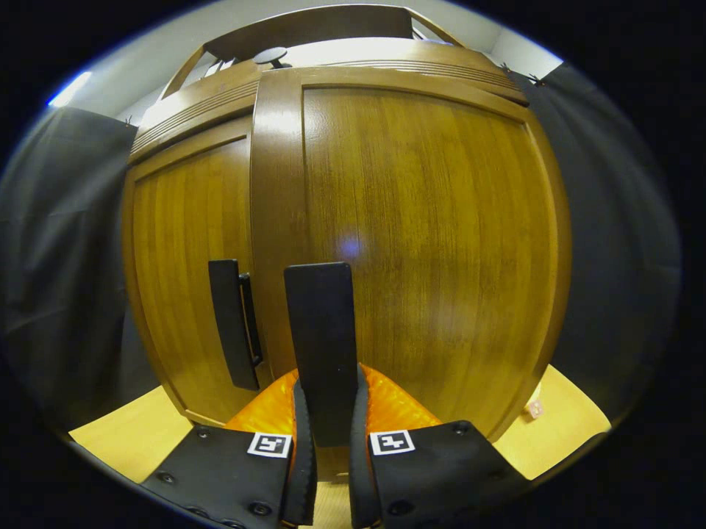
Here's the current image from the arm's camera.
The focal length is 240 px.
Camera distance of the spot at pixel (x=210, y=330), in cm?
16.8 cm from the camera.

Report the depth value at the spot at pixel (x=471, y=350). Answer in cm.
Looks like 15.1 cm.

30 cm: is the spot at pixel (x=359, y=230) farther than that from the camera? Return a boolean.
False

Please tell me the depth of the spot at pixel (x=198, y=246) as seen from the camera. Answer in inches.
It's 6.2 in away.

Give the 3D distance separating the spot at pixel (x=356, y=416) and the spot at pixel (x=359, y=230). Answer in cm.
Around 11.5 cm.

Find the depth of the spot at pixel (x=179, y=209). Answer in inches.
The depth is 6.1 in.

